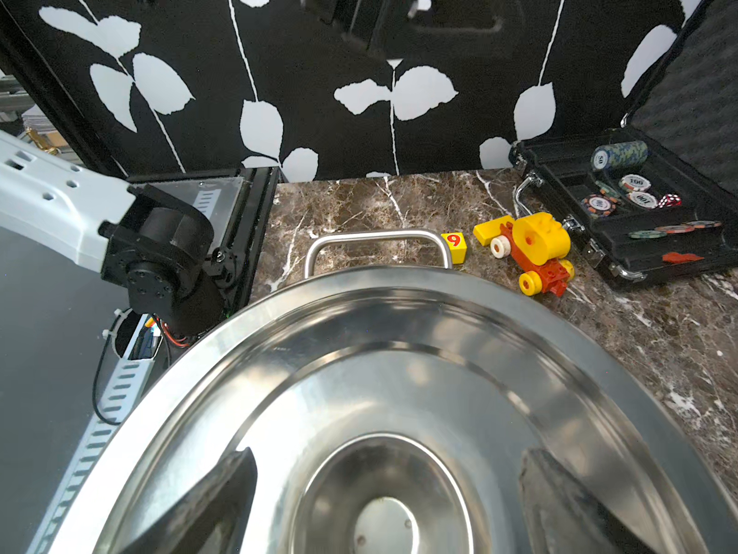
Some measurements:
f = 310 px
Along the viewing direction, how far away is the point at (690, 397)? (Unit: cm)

28.9 centimetres

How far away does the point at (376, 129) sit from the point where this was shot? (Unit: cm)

54.4 centimetres

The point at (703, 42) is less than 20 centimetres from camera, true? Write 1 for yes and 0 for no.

0

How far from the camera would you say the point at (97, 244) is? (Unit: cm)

26.0 centimetres

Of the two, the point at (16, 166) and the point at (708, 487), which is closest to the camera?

the point at (708, 487)

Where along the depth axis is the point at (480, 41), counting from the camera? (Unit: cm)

14.7 centimetres

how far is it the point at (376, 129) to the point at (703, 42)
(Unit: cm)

48.4 centimetres

